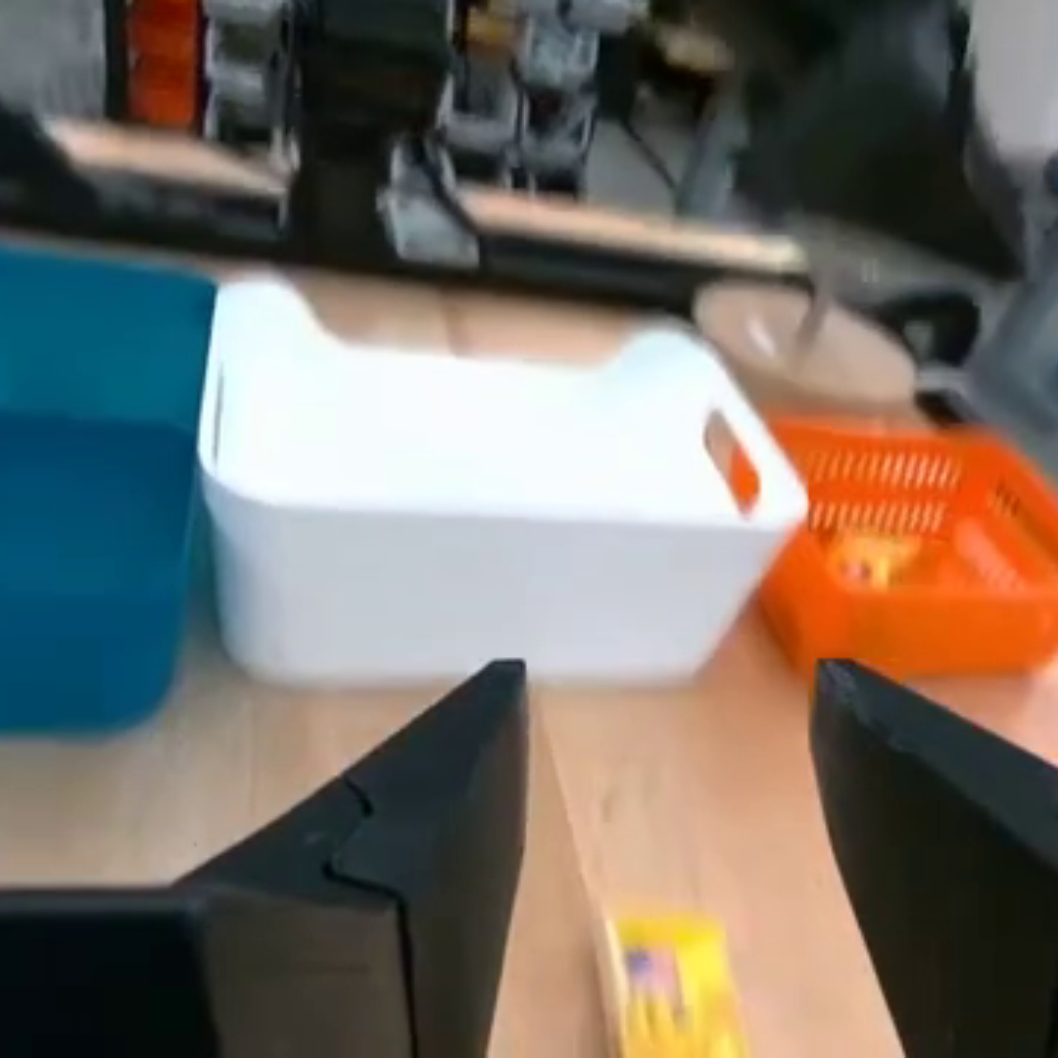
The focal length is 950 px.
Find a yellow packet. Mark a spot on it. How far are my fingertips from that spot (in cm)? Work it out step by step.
Where the fingertips would meet: at (671, 693), depth ≈ 10.9 cm
Yellow packet: at (662, 985), depth ≈ 24.0 cm
Forward = object depth - fingertip depth = 24.0 - 10.9 = 13.1 cm
Right of the fingertips ≈ 1.1 cm
Down from the fingertips ≈ 9.7 cm
Distance = √(forward² + right² + down²) = √(13.1² + 1.1² + 9.7²) = 16.3 cm
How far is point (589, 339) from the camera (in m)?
0.56
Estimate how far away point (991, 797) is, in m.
0.07
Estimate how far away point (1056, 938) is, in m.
0.06
